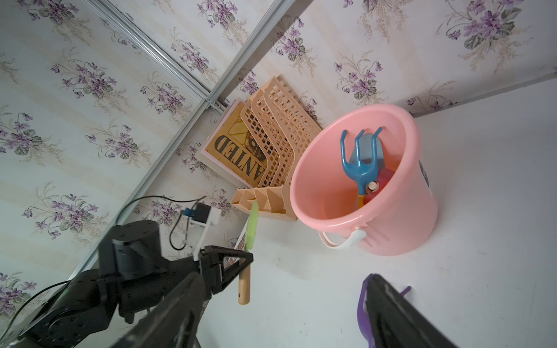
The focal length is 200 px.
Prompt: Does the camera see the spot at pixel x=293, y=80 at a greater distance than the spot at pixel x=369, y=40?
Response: Yes

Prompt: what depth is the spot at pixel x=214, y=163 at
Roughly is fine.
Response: Along the camera's viewing axis, the spot at pixel x=214, y=163 is 27 in out.

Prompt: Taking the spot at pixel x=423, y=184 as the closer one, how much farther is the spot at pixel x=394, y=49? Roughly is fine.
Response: The difference in camera distance, the spot at pixel x=394, y=49 minus the spot at pixel x=423, y=184, is 6 in.

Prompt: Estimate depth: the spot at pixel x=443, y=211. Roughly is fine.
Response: Measured from the camera, the spot at pixel x=443, y=211 is 13 in away.

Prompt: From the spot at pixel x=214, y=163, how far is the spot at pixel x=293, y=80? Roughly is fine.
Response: The Euclidean distance from the spot at pixel x=214, y=163 to the spot at pixel x=293, y=80 measures 14 in.

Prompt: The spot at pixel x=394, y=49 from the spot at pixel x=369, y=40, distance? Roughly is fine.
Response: The spot at pixel x=369, y=40 lies at a distance from the spot at pixel x=394, y=49 of about 2 in.

